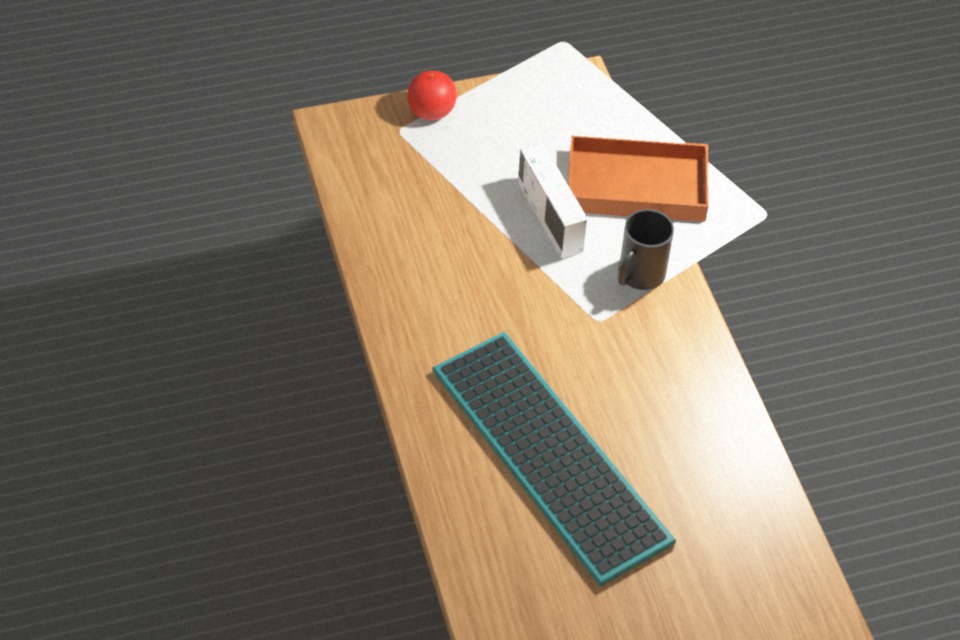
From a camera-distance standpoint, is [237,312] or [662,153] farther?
[237,312]

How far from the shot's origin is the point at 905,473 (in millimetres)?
3308

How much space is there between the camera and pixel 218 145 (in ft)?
12.395

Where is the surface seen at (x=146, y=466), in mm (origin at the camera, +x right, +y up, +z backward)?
(-618, -272, -3265)

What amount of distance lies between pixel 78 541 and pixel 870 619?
4.652 ft

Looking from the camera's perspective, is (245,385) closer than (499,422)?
No

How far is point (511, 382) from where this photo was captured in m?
2.612

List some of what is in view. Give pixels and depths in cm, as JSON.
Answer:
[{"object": "mug", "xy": [645, 249], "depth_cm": 267.2}, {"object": "tray", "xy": [639, 177], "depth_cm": 289.2}]

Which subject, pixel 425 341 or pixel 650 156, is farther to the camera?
pixel 650 156

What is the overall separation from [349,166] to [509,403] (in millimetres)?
549

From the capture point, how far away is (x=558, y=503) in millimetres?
2479

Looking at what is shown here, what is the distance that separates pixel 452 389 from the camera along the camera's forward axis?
102.38 inches

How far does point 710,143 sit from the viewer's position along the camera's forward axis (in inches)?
150.68

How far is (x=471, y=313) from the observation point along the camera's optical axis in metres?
2.708

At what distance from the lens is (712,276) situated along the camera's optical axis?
141.47 inches

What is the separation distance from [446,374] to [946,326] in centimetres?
134.7

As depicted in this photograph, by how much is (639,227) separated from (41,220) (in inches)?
57.37

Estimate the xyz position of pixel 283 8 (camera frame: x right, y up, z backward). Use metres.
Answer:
(-0.452, 0.717, -4.053)
